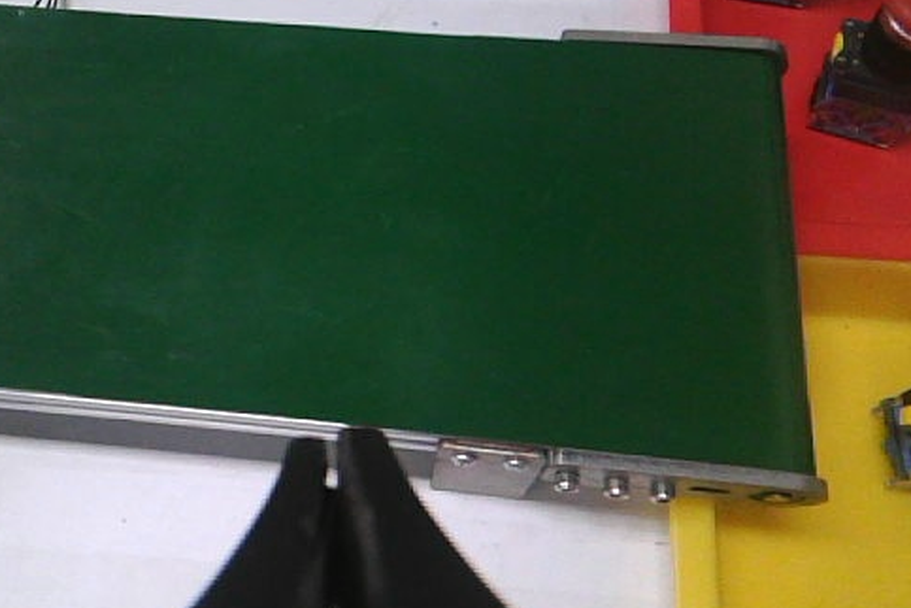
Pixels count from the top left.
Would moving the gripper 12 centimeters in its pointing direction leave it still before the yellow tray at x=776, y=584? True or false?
true
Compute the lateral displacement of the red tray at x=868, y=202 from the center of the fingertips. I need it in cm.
right: 21.2 centimeters
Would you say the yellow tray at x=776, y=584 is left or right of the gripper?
right
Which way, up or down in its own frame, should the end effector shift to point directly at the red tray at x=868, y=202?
down
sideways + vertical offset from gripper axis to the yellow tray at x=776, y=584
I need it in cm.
right: 14.8 centimeters, down: 14.9 centimeters
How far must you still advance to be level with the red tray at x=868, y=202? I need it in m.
about 0.265 meters
